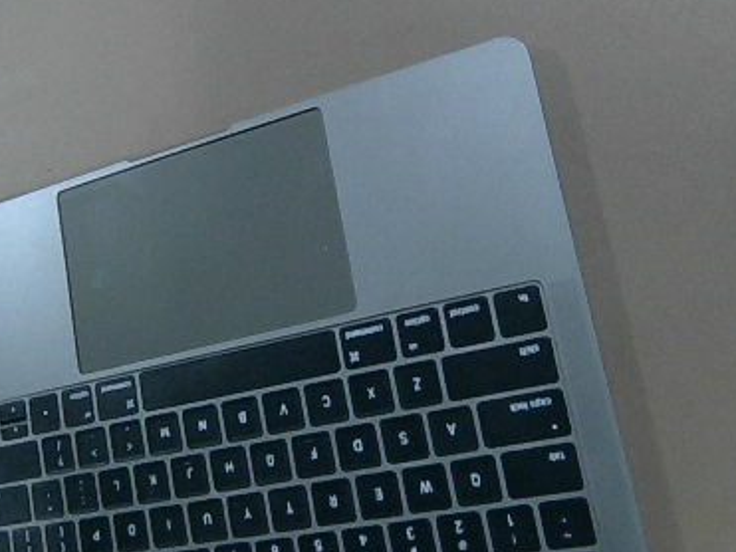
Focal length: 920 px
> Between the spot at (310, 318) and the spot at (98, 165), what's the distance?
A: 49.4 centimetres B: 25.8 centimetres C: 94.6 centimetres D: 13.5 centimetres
D: 13.5 centimetres
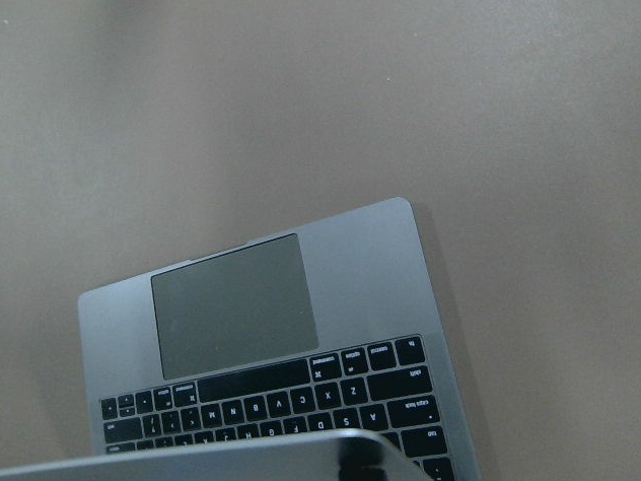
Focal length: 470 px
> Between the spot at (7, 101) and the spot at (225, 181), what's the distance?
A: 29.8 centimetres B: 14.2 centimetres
A: 29.8 centimetres
